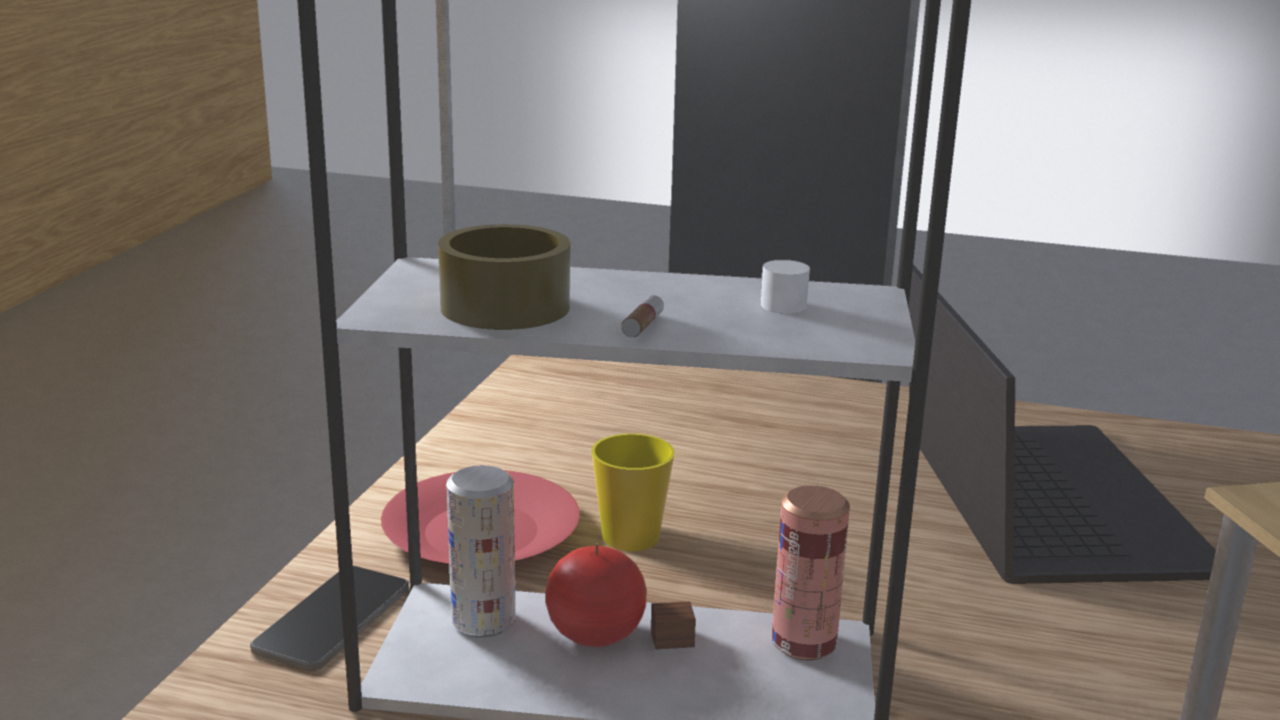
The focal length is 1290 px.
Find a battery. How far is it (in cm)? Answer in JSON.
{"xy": [642, 316], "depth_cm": 86.4}
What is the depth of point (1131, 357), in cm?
400.5
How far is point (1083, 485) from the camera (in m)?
1.328
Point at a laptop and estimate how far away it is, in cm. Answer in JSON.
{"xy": [1057, 481], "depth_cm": 133.3}
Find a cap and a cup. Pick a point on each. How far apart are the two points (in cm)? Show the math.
Cap: at (785, 286), depth ~ 90.6 cm
Cup: at (632, 488), depth ~ 117.1 cm
Gap across the image ~ 20.1 cm
Depth gap = 117.1 - 90.6 = 26.5 cm
Distance = sqrt(gap across the image**2 + depth gap**2) = sqrt(20.1**2 + 26.5**2) = 33.3 cm
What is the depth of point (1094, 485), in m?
1.329
